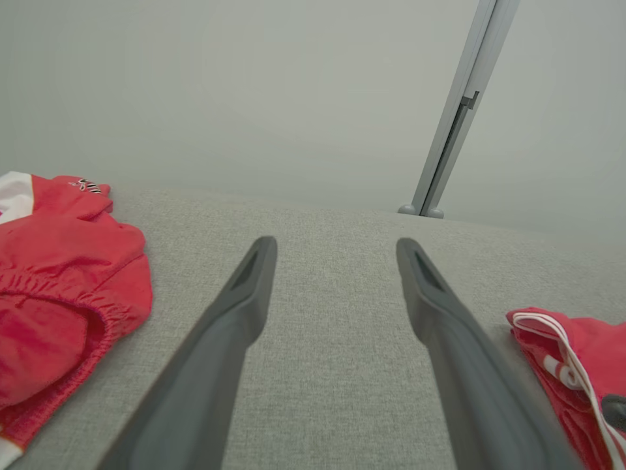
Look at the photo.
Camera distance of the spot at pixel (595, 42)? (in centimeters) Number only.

51.2

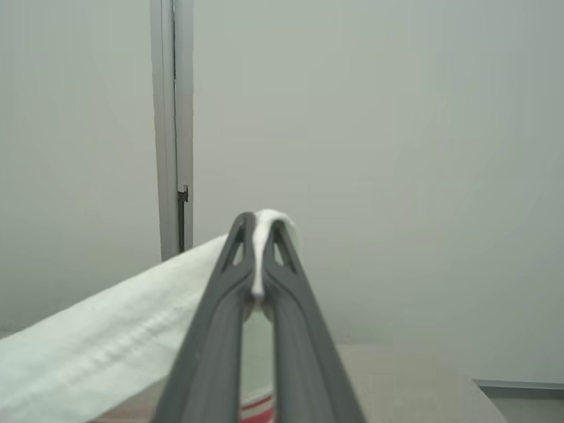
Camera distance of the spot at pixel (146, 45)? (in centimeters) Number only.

53.4

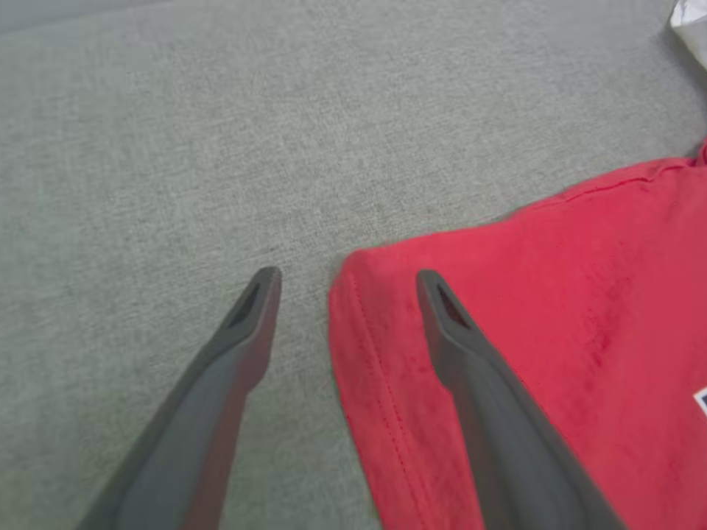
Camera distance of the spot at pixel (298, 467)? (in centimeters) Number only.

11.8

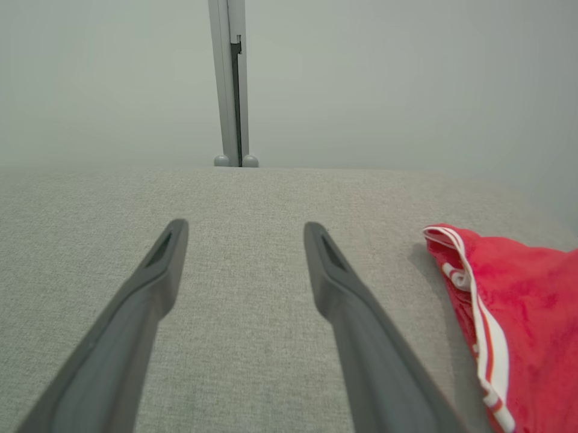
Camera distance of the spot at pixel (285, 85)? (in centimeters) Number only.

61.2

